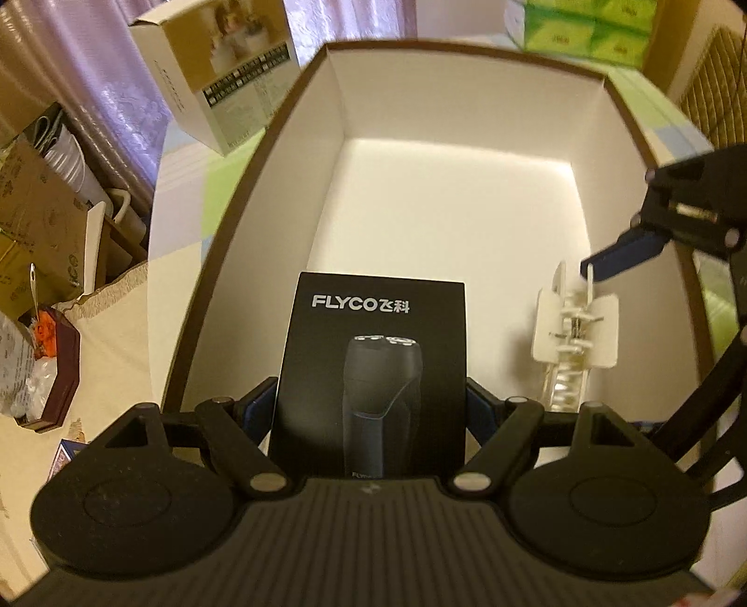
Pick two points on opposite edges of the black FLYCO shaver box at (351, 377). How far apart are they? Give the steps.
True size ~ 7.4 cm
Endpoints: (280, 374), (465, 384)
Size in pixels = sqrt((465 - 280)**2 + (384 - 374)**2) = 185 px
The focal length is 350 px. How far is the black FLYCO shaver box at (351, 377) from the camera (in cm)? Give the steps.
Distance = focal length * true size / size in pixels = 350 * 7.4 / 185 = 14.0 cm
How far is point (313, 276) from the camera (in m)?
0.157
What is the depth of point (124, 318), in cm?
60.8
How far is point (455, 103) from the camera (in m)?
0.276
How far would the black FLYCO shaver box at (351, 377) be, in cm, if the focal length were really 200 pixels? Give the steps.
Distance = focal length * true size / size in pixels = 200 * 7.4 / 185 = 8.0 cm
